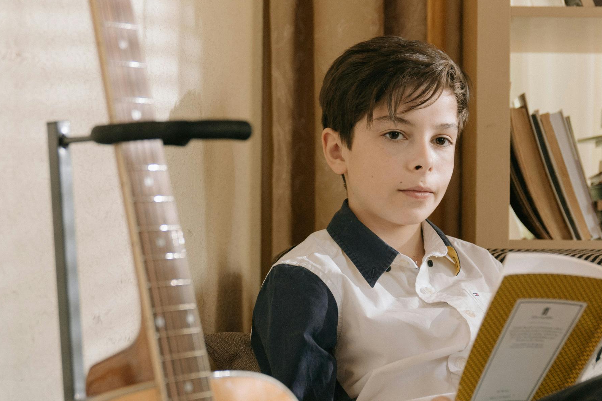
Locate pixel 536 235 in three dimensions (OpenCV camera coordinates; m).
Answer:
(0.40, 0.06, 1.53)

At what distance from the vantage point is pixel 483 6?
1.49m

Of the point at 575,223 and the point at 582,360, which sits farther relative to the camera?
the point at 575,223

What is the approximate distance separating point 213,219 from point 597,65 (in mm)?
1043

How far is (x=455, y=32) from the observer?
5.57ft

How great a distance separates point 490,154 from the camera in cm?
148

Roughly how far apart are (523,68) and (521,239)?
0.51 meters

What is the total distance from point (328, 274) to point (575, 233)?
0.63 meters

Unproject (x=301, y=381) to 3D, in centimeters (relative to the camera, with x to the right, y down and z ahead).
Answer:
(0, 20, 101)

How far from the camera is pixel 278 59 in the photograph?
5.31ft

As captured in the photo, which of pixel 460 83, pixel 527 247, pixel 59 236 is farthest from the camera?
pixel 527 247

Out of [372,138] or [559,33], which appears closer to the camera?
[372,138]

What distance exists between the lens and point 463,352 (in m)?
1.10

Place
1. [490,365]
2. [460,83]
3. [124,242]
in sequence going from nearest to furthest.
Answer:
[490,365] < [124,242] < [460,83]

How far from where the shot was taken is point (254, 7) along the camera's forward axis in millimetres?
1619

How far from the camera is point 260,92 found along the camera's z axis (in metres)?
1.66

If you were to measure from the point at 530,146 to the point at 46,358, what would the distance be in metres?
0.97

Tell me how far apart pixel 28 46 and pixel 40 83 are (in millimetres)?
34

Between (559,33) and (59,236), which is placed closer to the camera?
(59,236)

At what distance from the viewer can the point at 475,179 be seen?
4.91 feet

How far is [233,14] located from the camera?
146cm

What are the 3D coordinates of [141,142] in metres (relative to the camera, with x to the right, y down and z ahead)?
(-0.12, -0.04, 0.68)

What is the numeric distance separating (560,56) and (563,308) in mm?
1280
